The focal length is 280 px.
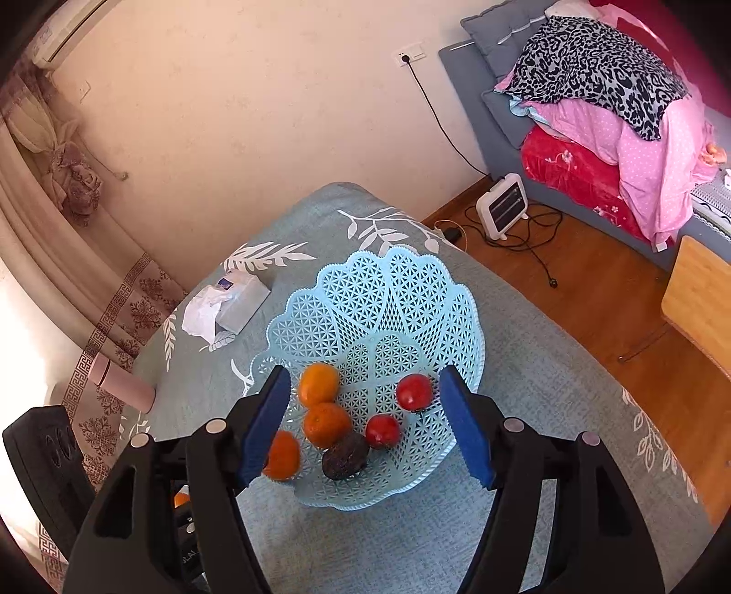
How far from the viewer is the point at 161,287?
1.045 metres

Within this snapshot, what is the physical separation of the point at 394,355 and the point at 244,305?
271 millimetres

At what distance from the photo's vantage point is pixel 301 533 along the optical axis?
176 mm

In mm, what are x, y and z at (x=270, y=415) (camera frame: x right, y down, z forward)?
(-32, 41, 90)

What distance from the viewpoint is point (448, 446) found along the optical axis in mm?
128

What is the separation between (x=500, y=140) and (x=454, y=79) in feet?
1.306

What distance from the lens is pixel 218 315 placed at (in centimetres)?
38.2

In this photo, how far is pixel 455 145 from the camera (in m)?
1.294

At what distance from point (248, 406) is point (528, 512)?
8.9 centimetres

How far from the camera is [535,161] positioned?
1002 mm

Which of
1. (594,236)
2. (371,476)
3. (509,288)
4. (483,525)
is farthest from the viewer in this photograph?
(594,236)

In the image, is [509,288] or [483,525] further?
[509,288]

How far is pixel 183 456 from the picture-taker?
0.063 m

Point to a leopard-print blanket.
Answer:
(594, 63)

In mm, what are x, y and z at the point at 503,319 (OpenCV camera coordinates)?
(115, 16, 208)

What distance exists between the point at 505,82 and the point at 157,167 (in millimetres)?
1603

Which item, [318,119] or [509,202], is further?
[509,202]

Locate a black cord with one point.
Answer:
(445, 133)

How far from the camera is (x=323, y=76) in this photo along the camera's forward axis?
0.915 metres
